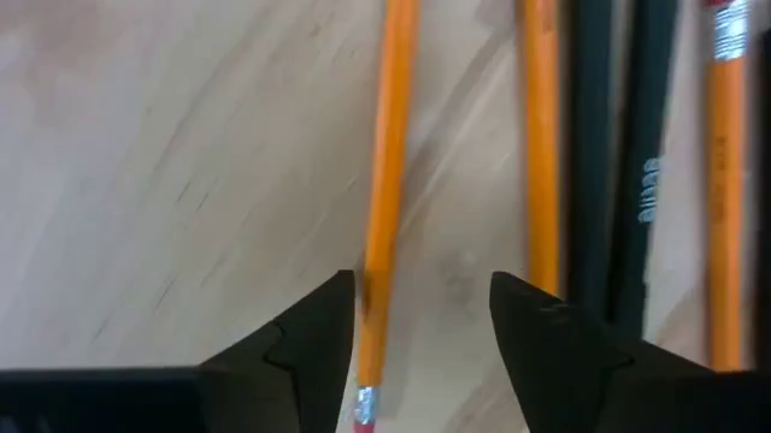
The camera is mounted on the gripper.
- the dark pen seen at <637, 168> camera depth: 11 cm
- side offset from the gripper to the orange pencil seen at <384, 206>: 1 cm to the left
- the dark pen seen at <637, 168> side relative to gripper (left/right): right
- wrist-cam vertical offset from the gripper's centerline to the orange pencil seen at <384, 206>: 2 cm up
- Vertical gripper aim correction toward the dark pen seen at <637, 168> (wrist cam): up
